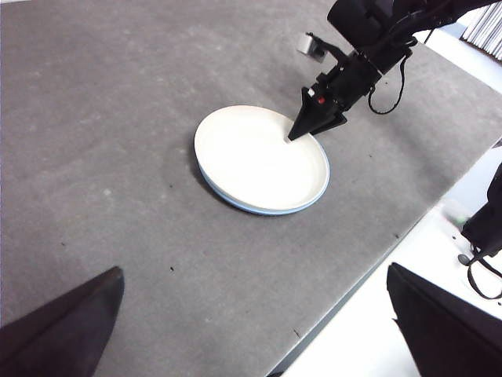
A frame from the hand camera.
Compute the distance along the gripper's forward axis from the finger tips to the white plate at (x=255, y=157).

41.8 cm

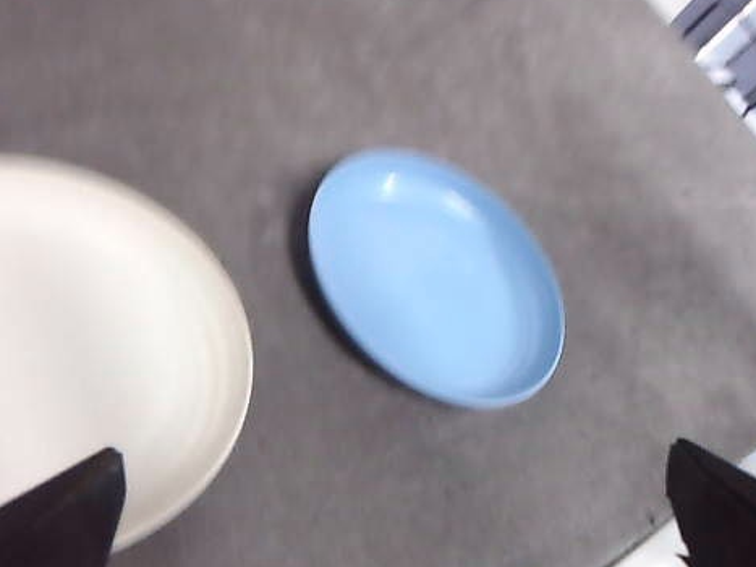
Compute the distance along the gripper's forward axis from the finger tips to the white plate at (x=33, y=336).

21.7 cm

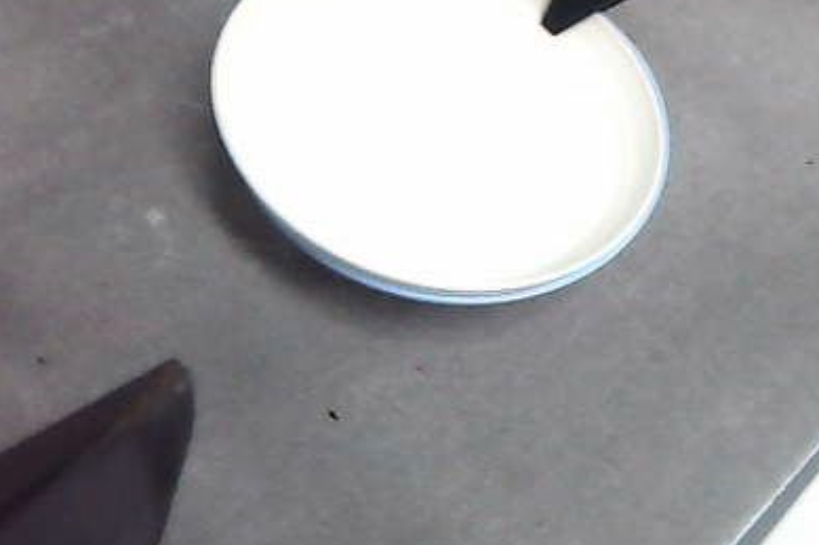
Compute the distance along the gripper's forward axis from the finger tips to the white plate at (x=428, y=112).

36.4 cm

